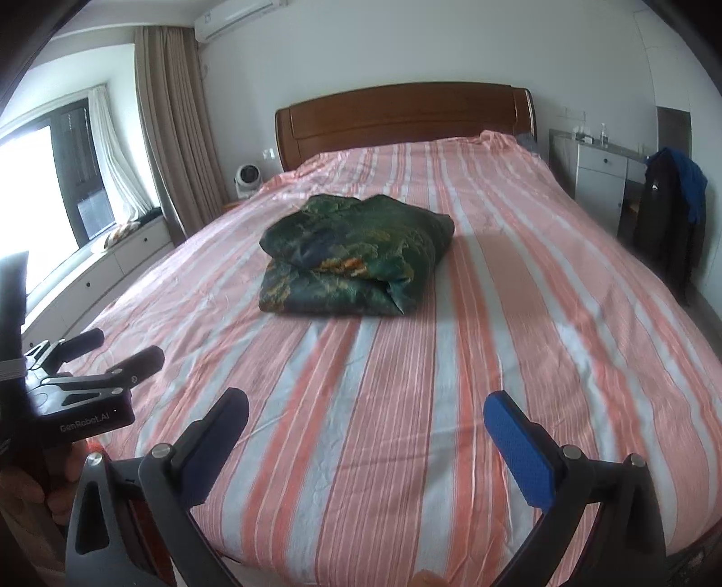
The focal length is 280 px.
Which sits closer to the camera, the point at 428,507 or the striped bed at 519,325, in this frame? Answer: the point at 428,507
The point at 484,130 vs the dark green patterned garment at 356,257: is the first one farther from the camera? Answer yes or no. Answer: yes
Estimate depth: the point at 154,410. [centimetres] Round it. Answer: ~32 centimetres
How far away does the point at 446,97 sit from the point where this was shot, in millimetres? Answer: ~1314 millimetres
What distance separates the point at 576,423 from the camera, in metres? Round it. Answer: ~0.22 metres
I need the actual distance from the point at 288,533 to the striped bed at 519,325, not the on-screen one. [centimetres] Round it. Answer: ~38 centimetres
